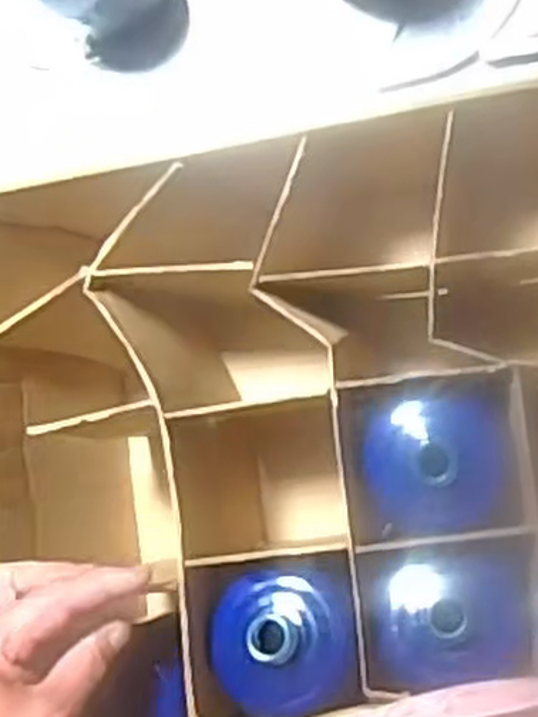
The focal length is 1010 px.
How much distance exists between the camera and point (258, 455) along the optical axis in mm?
714

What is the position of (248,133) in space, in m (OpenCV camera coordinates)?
(-0.013, -0.146, 0.645)

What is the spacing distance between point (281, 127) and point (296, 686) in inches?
13.12

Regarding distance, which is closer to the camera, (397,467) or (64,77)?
(397,467)

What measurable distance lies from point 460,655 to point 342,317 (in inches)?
9.32

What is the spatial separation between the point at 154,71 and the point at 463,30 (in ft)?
0.664

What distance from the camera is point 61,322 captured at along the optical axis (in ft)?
1.970

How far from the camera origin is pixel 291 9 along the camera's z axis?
639 mm

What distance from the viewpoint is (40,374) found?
62.2 cm

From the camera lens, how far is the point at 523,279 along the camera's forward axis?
670mm

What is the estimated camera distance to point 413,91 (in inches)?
24.13

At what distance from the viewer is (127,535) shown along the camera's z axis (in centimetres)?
72.1

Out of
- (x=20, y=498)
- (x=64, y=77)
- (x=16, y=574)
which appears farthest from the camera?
(x=64, y=77)

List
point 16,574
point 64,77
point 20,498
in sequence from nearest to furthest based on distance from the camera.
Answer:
1. point 16,574
2. point 20,498
3. point 64,77

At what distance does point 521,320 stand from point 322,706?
11.32 inches

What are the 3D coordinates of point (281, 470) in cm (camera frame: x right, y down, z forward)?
(0.9, 7.8, 71.8)

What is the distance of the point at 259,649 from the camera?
534 mm

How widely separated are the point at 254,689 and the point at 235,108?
350 mm

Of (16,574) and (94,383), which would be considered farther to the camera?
(94,383)

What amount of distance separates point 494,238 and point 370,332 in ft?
0.344

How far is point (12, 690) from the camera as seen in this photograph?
46.5 centimetres

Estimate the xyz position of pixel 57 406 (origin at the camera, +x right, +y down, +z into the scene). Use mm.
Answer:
(-132, 29, 649)
